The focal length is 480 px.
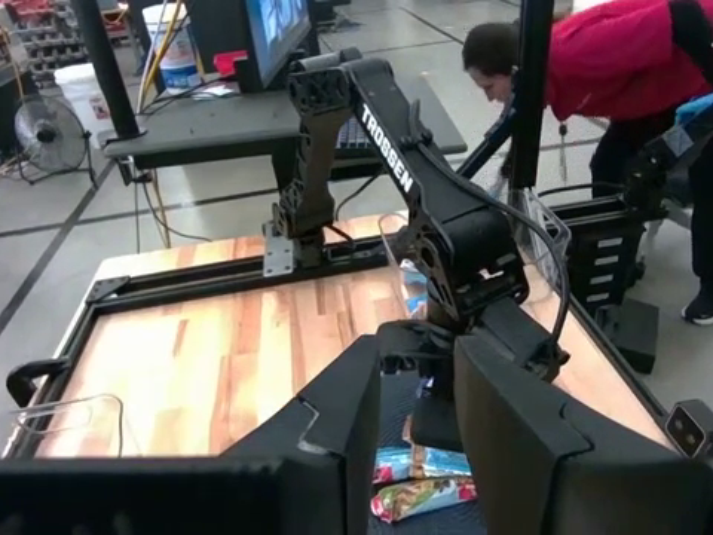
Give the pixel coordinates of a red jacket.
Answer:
(637,89)

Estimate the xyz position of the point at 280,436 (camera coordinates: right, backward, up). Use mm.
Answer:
(-10, -62, -22)

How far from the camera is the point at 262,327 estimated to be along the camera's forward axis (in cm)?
73.3

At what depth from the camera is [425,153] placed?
0.42 metres

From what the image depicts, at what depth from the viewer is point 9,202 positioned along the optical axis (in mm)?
3392

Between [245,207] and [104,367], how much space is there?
2325 millimetres

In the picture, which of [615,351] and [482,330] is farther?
[615,351]

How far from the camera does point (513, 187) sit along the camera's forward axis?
0.78 m

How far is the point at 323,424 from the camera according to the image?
65 mm

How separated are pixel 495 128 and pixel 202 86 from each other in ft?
2.92

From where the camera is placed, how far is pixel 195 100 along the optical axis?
1.25 m

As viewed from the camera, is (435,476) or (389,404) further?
(389,404)

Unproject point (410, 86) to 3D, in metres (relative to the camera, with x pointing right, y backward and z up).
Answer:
(0.165, -1.450, 0.545)

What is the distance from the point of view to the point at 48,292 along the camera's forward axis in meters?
2.46

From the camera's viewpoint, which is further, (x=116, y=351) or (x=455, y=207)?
(x=116, y=351)

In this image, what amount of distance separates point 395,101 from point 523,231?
1.473 feet

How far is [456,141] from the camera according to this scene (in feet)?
3.54

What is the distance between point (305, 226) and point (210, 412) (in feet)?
1.00
